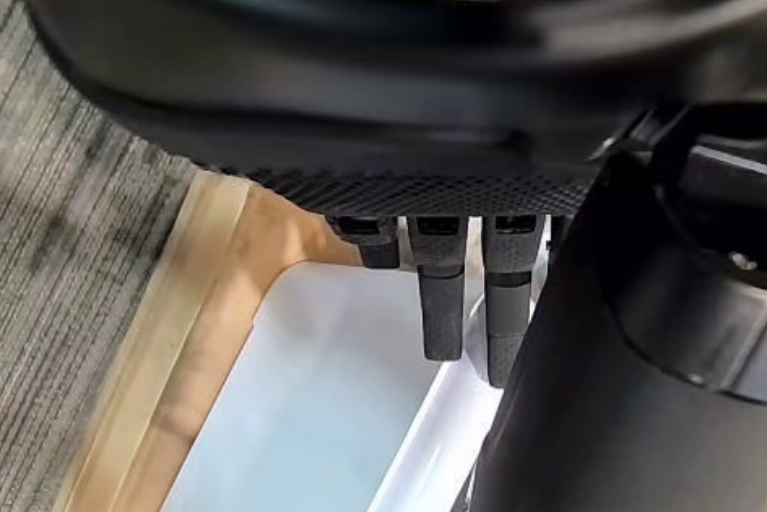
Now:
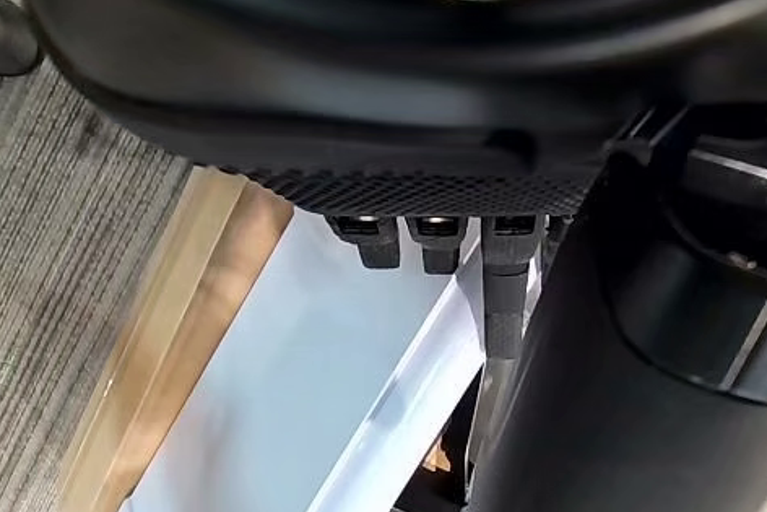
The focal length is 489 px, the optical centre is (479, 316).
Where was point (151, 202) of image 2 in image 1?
[109, 313]
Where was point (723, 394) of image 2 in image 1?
on the gripper
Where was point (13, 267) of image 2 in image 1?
out of view
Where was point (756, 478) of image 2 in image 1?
on the gripper
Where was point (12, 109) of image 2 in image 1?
out of view
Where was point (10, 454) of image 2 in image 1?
out of view
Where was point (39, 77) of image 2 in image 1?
out of view
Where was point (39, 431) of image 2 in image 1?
out of view
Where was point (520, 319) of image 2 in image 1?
hidden
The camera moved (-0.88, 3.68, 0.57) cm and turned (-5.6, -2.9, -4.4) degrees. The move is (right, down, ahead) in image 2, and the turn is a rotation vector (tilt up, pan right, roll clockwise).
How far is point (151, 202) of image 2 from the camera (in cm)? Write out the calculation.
In image 1: (109, 313)
Lens distortion: small
Corrected for the turn = (109, 313) rotated by (5.6, 2.9, 4.4) degrees = (147, 239)
Shift in y = 239 - 202 = 37 px
Pixels from centre = 239 - 316 = -77 px
Depth = (focal length * move down - pixels from centre * move ahead) / shift = (489 * 3.68 - (-77) * 0.57) / 37 = (1799.52 - (-43.89)) / 37 = 1843.41 / 37 = 49.8 cm
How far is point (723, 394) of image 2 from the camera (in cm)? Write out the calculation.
In image 1: it moves with the camera, so can't triangulate
Estimated depth: about 5.6 cm
